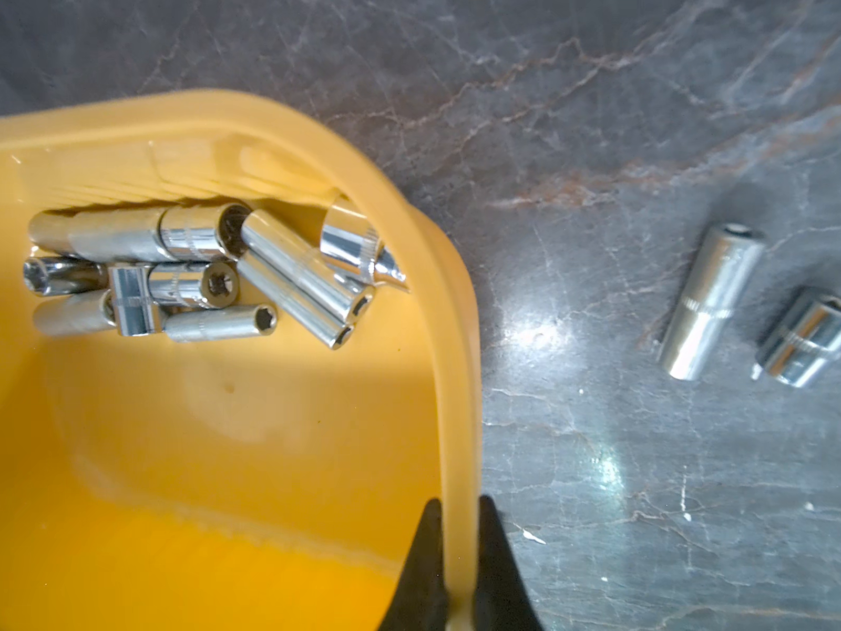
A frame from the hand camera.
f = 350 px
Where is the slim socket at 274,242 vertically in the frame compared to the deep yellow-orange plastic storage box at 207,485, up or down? up
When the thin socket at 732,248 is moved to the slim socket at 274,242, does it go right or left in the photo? left
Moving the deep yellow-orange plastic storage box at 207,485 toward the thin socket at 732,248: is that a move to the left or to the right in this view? right
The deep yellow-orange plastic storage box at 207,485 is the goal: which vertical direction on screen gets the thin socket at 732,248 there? down
